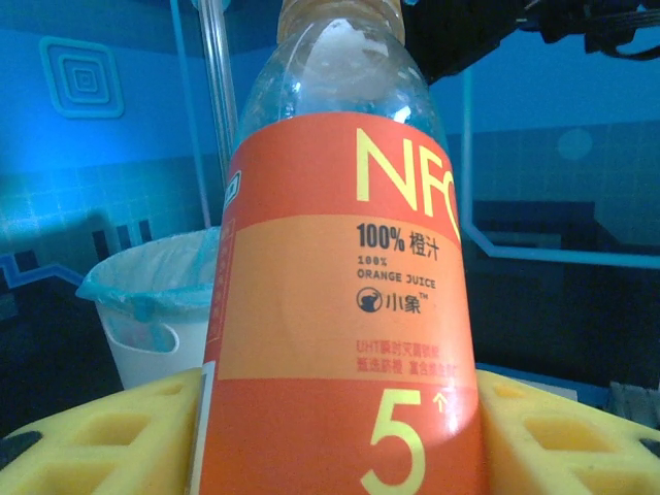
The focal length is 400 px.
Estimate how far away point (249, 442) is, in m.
0.059
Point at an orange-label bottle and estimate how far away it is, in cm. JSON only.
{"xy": [340, 365], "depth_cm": 6.1}
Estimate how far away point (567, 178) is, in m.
0.596
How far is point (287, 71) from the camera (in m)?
0.094
